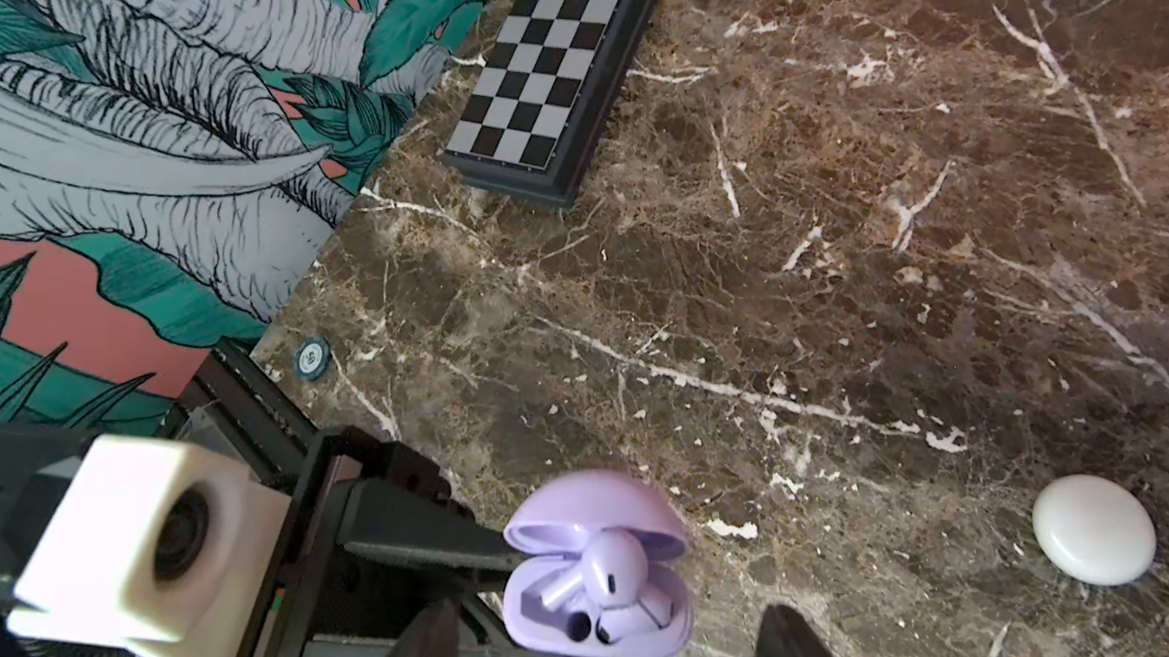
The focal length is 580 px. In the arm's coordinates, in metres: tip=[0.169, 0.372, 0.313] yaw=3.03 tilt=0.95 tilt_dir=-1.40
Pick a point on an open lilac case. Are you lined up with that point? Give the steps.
Open lilac case: pixel (600, 577)
Going straight down, the gripper lands at: (684, 619)
Gap right in the picture ≈ -0.016 m
Gap up in the picture ≈ 0.008 m
Picture right, in the arm's axes = (cos(yaw), sin(yaw)) = (cos(3.03), sin(3.03)) = (-0.994, 0.111)
Picture up, in the arm's axes = (-sin(yaw), cos(yaw)) = (-0.111, -0.994)
Move = gap right * picture right + gap up * picture up = -0.016 * (-0.994, 0.111) + 0.008 * (-0.111, -0.994) = (0.015, -0.010) m
Target = tip + move = (0.169, 0.372) + (0.015, -0.010) = (0.184, 0.362) m
Distance to move = sqrt(0.015^2 + (-0.010)^2) = 0.018 m
Lined up (within 0.02 m)? 0.018 < 0.02, so yes
